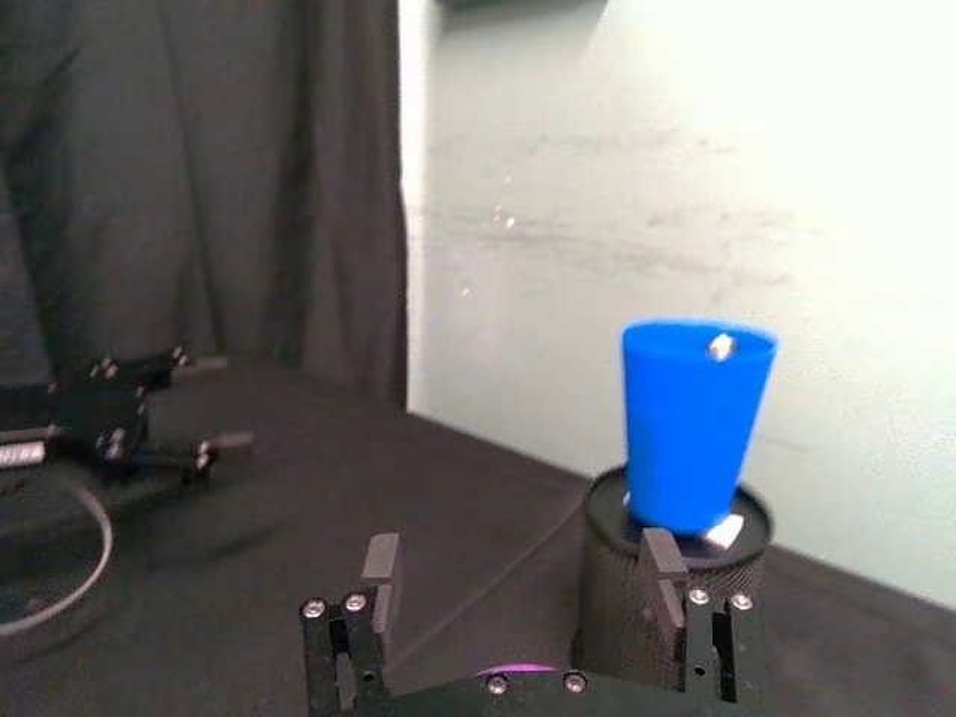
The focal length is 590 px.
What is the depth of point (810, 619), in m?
0.341
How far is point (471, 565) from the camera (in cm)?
38.8
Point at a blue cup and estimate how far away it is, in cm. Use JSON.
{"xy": [692, 392], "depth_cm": 22.5}
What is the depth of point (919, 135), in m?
0.544
